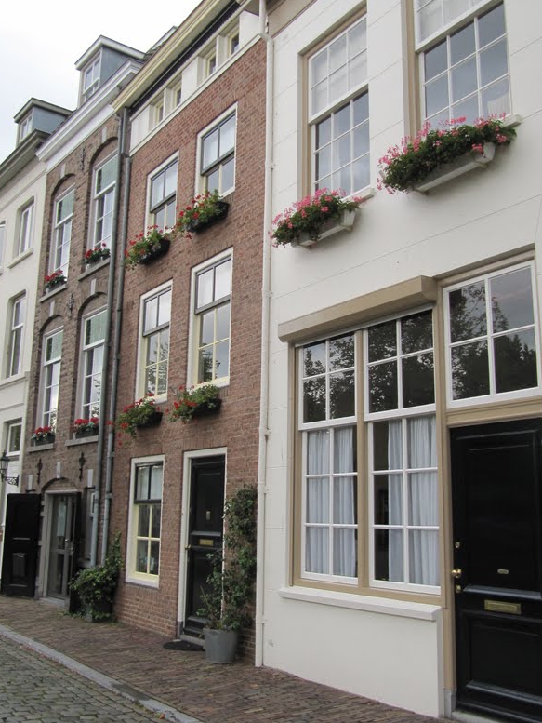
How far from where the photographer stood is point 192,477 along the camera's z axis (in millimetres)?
11607

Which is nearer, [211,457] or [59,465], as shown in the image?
[211,457]

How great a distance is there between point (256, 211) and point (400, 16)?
10.8 feet

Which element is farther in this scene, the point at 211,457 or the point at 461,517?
the point at 211,457

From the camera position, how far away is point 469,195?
287 inches

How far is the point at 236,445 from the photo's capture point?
410 inches

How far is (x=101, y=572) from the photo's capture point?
13.0m

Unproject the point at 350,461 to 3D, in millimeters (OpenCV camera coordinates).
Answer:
(851, 1081, 8509)

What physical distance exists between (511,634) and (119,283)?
33.1 ft

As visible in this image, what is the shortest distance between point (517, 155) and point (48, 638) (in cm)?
890

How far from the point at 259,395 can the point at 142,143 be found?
22.6 feet

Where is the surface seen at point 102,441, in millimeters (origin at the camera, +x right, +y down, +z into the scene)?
(-2997, 1421, 13957)

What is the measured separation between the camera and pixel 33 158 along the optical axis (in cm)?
1985

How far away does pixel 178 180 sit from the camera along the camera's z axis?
13117mm

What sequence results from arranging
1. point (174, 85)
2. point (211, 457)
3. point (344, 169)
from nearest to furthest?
point (344, 169), point (211, 457), point (174, 85)

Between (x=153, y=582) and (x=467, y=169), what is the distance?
26.4ft

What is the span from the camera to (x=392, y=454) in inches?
313

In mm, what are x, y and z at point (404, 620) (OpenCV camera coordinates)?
(1223, 2361, 7271)

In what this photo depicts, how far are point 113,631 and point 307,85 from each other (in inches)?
332

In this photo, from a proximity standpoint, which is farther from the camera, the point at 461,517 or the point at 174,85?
the point at 174,85

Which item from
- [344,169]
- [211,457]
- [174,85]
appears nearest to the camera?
[344,169]

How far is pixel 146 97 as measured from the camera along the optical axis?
14711mm

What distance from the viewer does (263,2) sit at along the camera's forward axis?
10.9 m
